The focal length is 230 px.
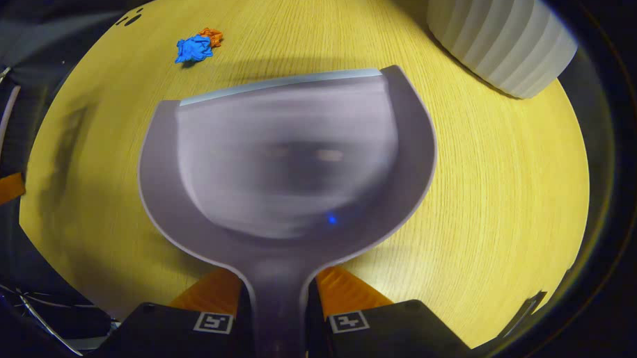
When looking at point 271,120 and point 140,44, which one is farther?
point 140,44

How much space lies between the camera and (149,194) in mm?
118

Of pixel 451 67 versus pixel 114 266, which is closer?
pixel 114 266

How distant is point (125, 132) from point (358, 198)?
240mm

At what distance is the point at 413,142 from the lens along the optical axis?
5.67 inches

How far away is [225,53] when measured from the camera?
0.606 feet

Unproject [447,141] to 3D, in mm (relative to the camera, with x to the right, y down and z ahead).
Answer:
(106, -31, 155)

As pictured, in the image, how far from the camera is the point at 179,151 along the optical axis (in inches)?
6.07

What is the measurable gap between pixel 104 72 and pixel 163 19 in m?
0.16

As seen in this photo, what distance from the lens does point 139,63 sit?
191mm

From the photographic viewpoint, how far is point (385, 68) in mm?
160

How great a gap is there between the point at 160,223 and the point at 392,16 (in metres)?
0.34

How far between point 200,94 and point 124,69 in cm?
19.0

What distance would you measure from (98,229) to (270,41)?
0.30 m

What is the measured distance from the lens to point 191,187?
0.15 m

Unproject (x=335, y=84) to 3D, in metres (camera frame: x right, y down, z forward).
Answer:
(0.016, -0.083, 0.159)

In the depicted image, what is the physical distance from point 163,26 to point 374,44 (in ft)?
1.11

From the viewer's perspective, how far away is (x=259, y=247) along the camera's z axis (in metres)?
0.14

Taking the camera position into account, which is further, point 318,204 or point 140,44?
point 140,44

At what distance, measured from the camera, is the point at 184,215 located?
0.13 m

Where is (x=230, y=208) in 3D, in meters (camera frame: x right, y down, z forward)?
(-0.062, 0.025, 0.148)
